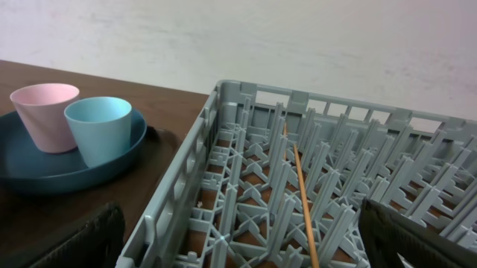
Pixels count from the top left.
Query: Suppose the image is cut down the middle and the two halves trade places. Would the light blue cup then sit in the right-hand half?
(a) no (b) yes
Result: (b)
Query: After flipping this image so left swaps with right, is the light blue cup on the right or left?
(a) right (b) left
Result: (a)
